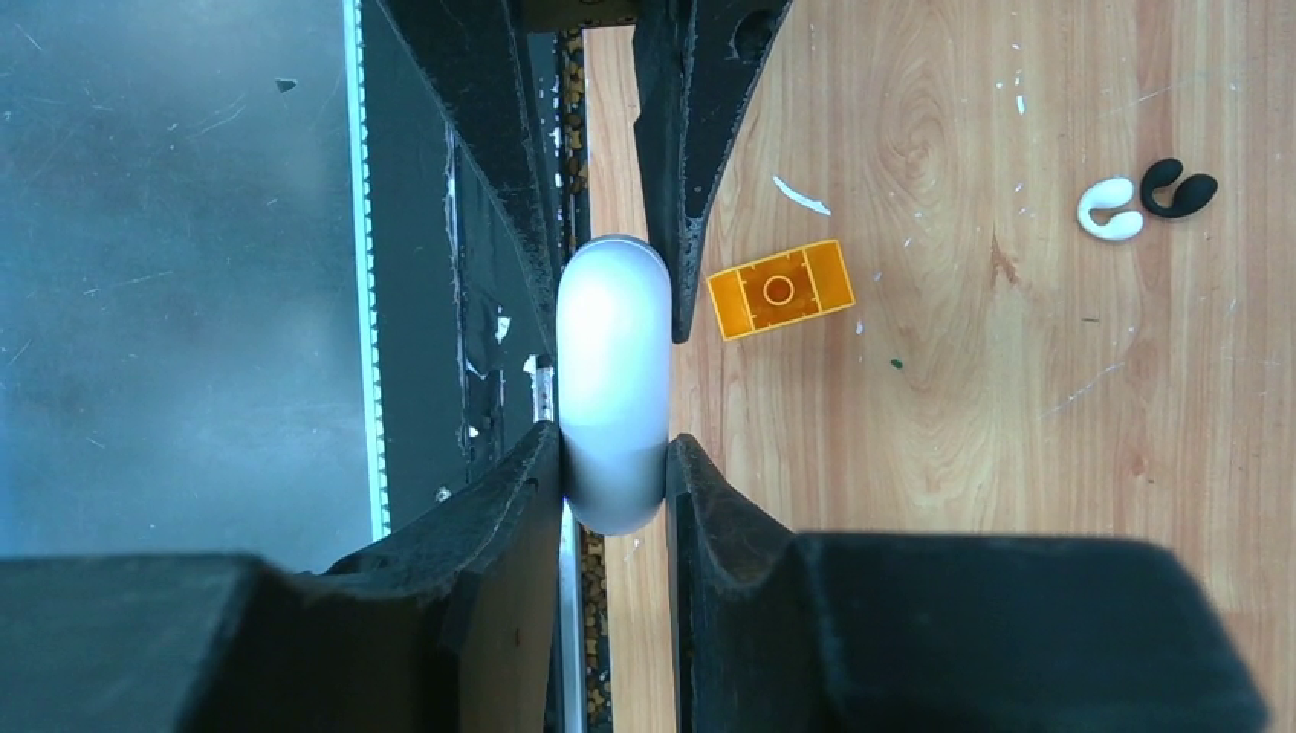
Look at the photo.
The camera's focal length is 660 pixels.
Q: After a horizontal flip of the image, would the orange block at (784, 289) sit on the right side of the earbud at (1194, 191)?
A: yes
Q: Camera's view: is leftward or rightward the way to push the orange block at (784, 289) so it ends up touching the earbud at (1194, 191)?
A: rightward
